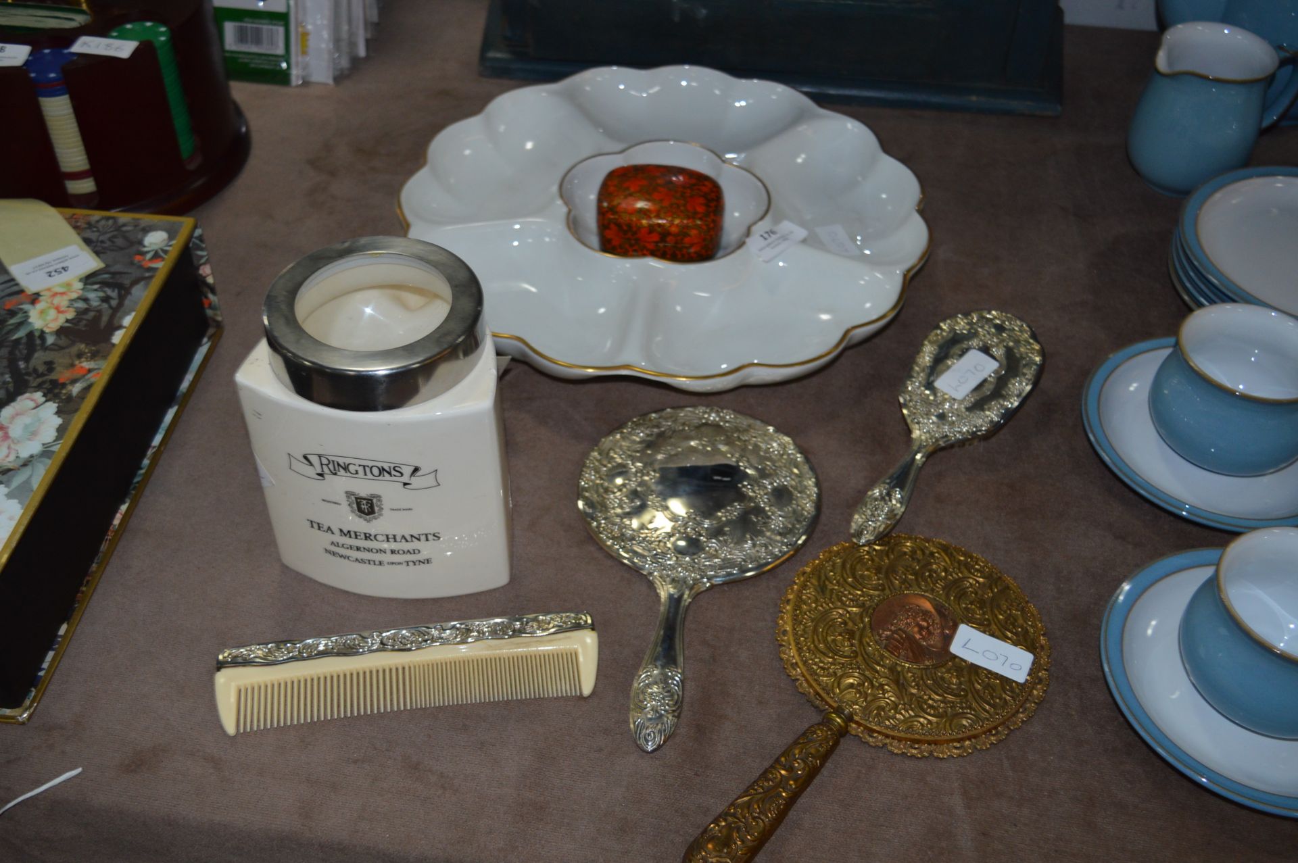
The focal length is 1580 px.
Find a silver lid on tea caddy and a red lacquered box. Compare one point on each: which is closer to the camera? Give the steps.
Silver lid on tea caddy: at (385, 363), depth ≈ 68.4 cm
Red lacquered box: at (660, 213), depth ≈ 90.3 cm
Comparison: 68.4 < 90.3
Closer to the camera: silver lid on tea caddy
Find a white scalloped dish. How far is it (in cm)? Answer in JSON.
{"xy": [665, 296], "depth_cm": 89.9}
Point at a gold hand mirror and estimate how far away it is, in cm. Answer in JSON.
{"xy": [885, 668], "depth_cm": 76.3}
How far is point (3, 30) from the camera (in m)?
0.903
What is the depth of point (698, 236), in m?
0.910
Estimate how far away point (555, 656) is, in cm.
76.3
